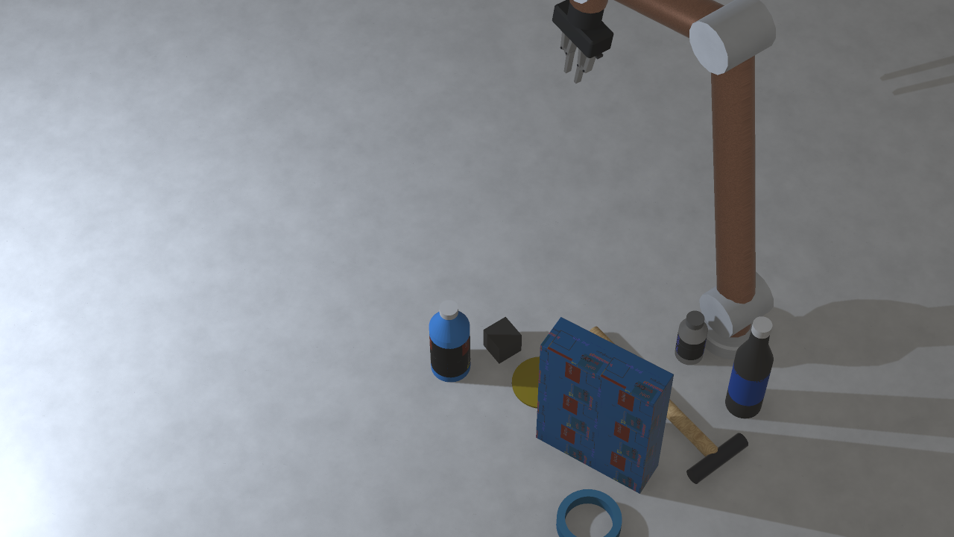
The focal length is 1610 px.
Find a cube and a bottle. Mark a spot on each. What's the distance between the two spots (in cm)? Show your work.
Cube: at (502, 340), depth: about 267.6 cm
Bottle: at (750, 371), depth: about 252.7 cm
Difference across the image: about 39.0 cm
Depth difference = 267.6 - 252.7 = 14.9 cm
Total distance = sqrt(difference across the image^2 + depth difference^2) = sqrt(39.0^2 + 14.9^2) = 41.7 cm
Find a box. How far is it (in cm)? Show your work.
Location: (601, 404)
Opposite edges: (539, 374), (662, 437)
Apparent span = sqrt((662 - 539)^2 + (437 - 374)^2) = 138 px
Actual span: about 21.3 cm
Distance = focal length * actual span / apparent span = 1610 * 21.3 / 138 = 248.5 cm
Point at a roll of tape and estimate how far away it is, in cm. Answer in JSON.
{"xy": [590, 499], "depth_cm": 253.7}
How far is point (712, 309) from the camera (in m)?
2.65
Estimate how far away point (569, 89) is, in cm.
306.9
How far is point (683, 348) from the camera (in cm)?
267.0
